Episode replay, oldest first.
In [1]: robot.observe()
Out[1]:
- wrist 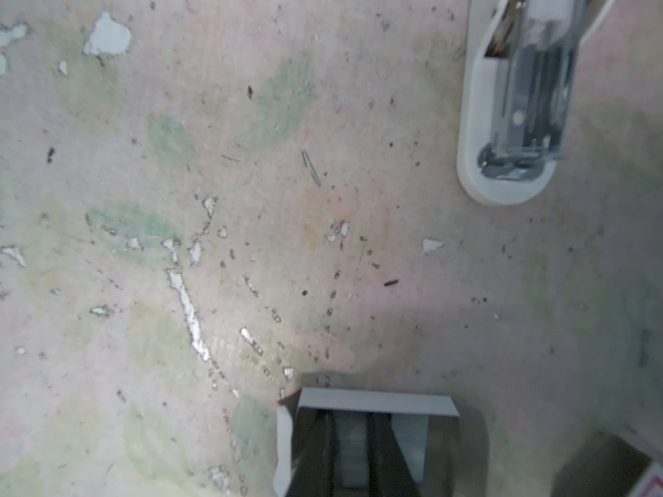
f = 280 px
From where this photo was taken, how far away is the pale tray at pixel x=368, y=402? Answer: Around 8.9 centimeters.
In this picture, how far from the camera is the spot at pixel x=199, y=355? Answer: It's 10.2 centimeters away.
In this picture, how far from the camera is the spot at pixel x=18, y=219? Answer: It's roughly 10.8 centimeters from the lens.
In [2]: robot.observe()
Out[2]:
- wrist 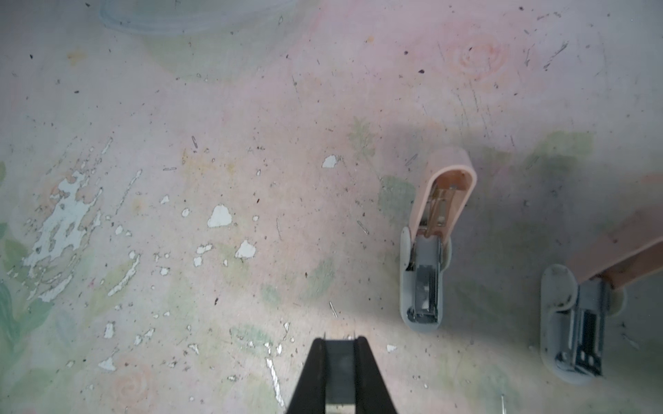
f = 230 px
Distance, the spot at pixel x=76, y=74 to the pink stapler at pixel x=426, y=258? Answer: Estimated: 36.3 centimeters.
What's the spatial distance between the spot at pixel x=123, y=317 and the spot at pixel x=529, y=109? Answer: Roughly 35.5 centimeters in a straight line.
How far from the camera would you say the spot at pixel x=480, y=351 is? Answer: That's 15.8 centimeters.
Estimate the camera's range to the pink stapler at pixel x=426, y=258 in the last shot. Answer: It's roughly 15.1 centimeters from the lens.
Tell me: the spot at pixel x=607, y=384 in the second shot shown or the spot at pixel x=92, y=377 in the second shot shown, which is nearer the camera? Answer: That's the spot at pixel x=607, y=384 in the second shot shown.
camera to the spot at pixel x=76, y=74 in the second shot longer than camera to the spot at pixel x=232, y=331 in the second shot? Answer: Yes.
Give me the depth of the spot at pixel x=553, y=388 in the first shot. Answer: It's about 8.9 centimeters away.
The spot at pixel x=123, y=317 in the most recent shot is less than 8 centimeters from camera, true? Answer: No.
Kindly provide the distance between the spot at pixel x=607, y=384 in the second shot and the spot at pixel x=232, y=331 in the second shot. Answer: Close to 25.6 centimeters.
